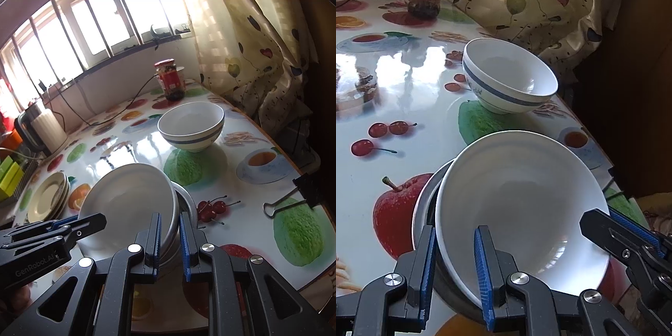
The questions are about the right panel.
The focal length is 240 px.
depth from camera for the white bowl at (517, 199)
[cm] Approximately 16.1 centimeters.
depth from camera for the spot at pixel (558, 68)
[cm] Approximately 59.3 centimeters.
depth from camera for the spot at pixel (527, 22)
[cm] Approximately 53.4 centimeters.
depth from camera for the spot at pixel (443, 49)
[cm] Approximately 33.1 centimeters.
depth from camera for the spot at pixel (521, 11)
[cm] Approximately 49.6 centimeters.
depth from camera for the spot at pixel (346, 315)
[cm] Approximately 5.2 centimeters.
